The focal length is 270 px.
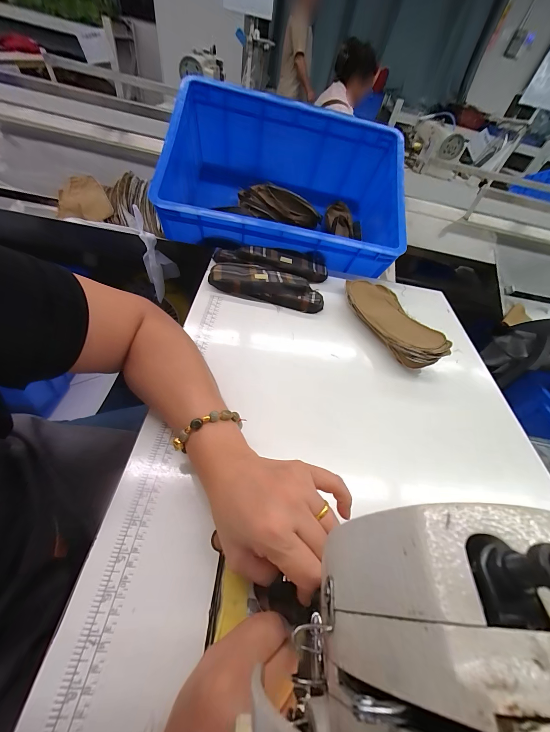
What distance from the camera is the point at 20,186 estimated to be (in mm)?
663

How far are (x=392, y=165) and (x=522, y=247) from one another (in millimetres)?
570

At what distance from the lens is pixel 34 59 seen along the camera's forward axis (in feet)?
5.05

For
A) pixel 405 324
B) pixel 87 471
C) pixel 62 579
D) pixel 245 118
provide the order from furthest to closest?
pixel 245 118
pixel 405 324
pixel 87 471
pixel 62 579

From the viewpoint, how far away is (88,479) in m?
0.38

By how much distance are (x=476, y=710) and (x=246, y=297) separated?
0.48m

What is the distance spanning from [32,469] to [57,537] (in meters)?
0.10

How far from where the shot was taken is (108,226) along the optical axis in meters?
0.56

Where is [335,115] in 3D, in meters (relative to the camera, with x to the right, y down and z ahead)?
(0.137, -0.570, 0.608)

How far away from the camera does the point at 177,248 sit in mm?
587

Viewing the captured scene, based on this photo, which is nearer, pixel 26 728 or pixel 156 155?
pixel 26 728

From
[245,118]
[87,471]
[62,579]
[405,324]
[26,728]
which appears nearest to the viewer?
[26,728]

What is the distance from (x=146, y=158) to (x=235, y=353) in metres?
0.68

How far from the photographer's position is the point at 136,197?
0.62 metres

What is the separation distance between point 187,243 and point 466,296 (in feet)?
5.38

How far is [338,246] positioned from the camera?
55.5cm

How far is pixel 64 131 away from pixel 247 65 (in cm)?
108.1

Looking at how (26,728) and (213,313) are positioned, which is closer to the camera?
(26,728)

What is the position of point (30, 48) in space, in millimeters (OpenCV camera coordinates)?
(-1392, -1814, 1525)

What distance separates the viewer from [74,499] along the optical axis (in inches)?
14.13

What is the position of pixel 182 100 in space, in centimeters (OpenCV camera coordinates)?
(-18.7, -53.9, 54.2)

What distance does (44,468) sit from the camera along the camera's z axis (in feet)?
1.19

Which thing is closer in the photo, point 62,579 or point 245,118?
point 62,579
